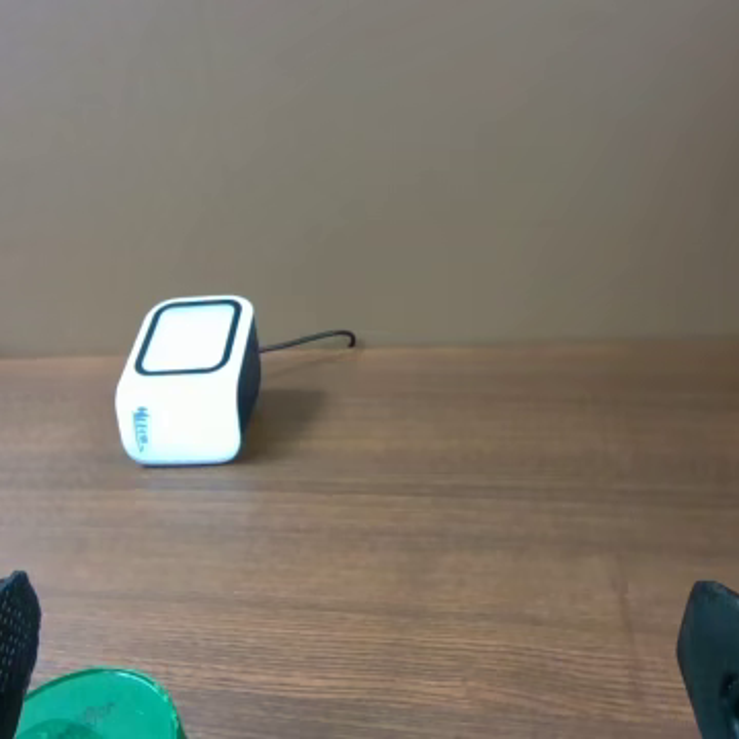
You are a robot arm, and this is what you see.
To get the green-lidded jar straight ahead of the gripper, up or down in its camera view? down
left shift needed to align gripper with the green-lidded jar? yep
Measured only along the gripper's pointing direction, how far away from the fingertips is the green-lidded jar in centimetres? Number only. 7.3
